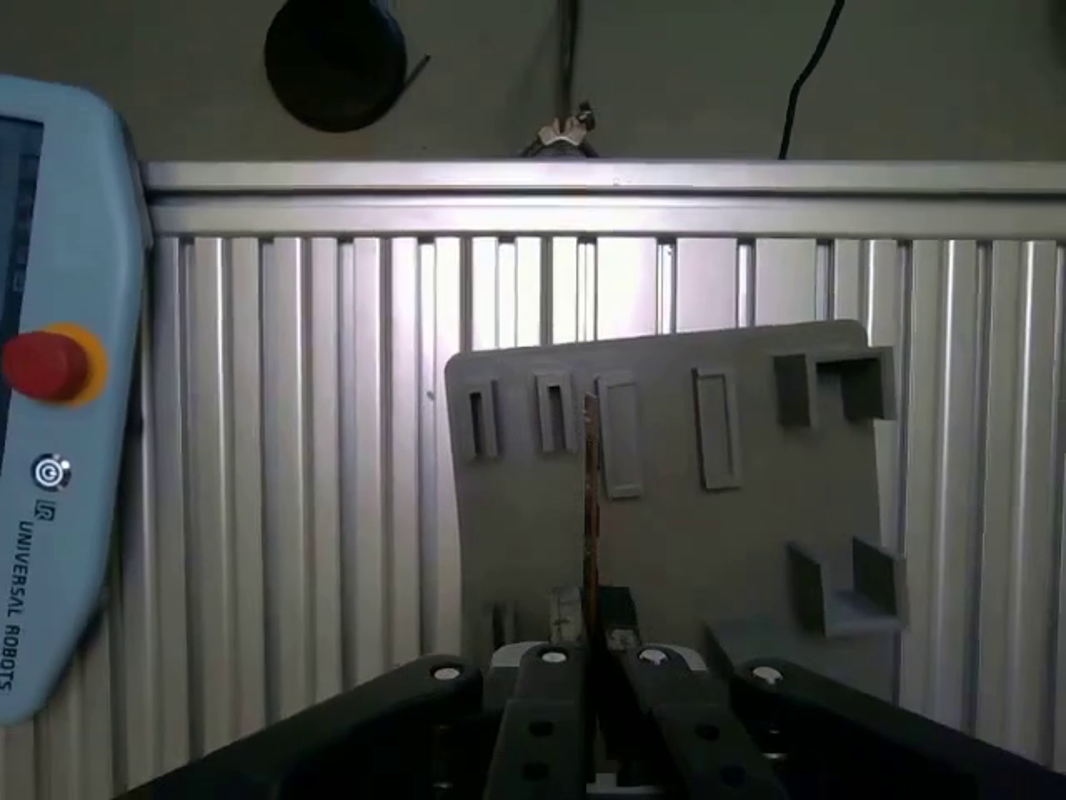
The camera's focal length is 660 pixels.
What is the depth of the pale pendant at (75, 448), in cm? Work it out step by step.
Physical size ≈ 25.5 cm
Opposite edges: (75, 87), (75, 647)
Apparent size = 647 - 87 = 560 px
Distance = focal length * physical size / apparent size = 660 * 25.5 / 560 = 30.1 cm
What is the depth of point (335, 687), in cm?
33.2
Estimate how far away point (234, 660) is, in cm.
33.4
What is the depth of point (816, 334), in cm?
32.1
